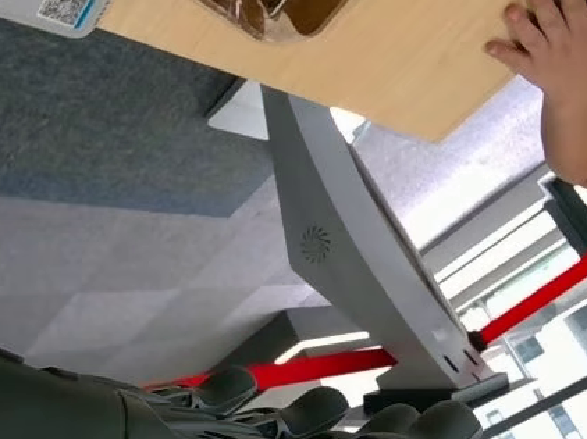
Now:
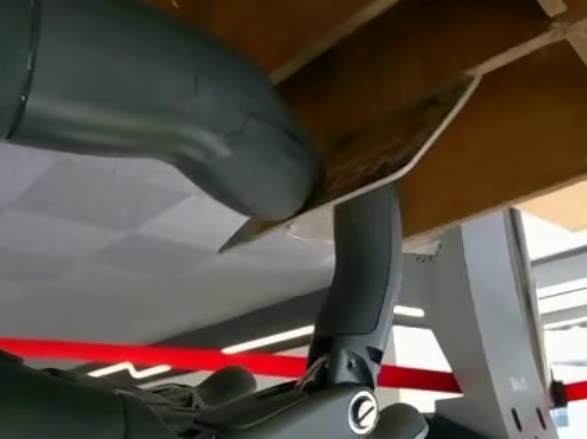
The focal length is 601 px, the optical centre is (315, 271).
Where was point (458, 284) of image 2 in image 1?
[357, 267]
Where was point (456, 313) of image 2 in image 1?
[366, 292]
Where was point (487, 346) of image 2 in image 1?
[402, 310]
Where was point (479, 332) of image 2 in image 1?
[391, 301]
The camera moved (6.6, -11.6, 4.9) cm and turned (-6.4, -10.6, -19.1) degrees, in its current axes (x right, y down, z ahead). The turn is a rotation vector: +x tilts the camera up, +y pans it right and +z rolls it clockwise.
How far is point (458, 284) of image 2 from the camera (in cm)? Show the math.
Match in image 1: (357, 267)
Lens distortion: small
Corrected for the turn = (357, 267) rotated by (6.4, 10.6, 19.1) degrees = (480, 233)
Disparity in y = 233 - 284 = -51 px
Pixels from centre = 233 - 271 = -38 px
Depth = (focal length * move down - pixels from centre * move ahead) / disparity = (601 * (-11.6) - (-38) * 4.9) / (-51) = (-6971.6 - (-186.2)) / (-51) = -6785.4 / (-51) = 133.0 cm
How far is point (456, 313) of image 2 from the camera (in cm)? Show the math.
Match in image 1: (366, 292)
Lens distortion: small
Corrected for the turn = (366, 292) rotated by (6.4, 10.6, 19.1) degrees = (480, 260)
Disparity in y = 260 - 313 = -53 px
Pixels from centre = 260 - 271 = -11 px
Depth = (focal length * move down - pixels from centre * move ahead) / disparity = (601 * (-11.6) - (-11) * 4.9) / (-53) = (-6971.6 - (-53.9)) / (-53) = -6917.7 / (-53) = 130.5 cm
